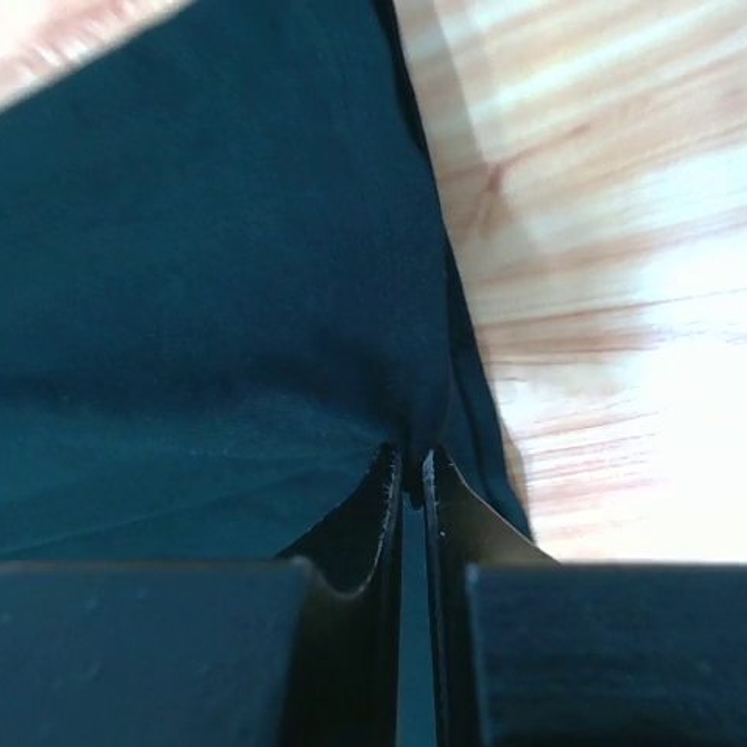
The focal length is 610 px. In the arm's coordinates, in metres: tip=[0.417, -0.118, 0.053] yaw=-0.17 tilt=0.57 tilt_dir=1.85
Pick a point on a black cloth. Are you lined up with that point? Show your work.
Black cloth: at (198, 299)
Where the gripper would land: (444, 406)
Error right in the image ~ -0.079 m
Error up in the image ~ 0.027 m
Image right, in the arm's axes = (cos(yaw), sin(yaw)) = (cos(-0.17), sin(-0.17)) = (0.986, -0.169)
Image up, in the arm's axes = (-sin(yaw), cos(yaw)) = (0.169, 0.986)
Move = error right * image right + error up * image up = -0.079 * (0.986, -0.169) + 0.027 * (0.169, 0.986) = (-0.073, 0.040) m
Target = tip + move = (0.417, -0.118) + (-0.073, 0.040) = (0.344, -0.078) m
Distance to move = sqrt((-0.073)**2 + 0.040**2) = 0.083 m
Lined up (within 0.02 m)? 0.083 >= 0.02, so no
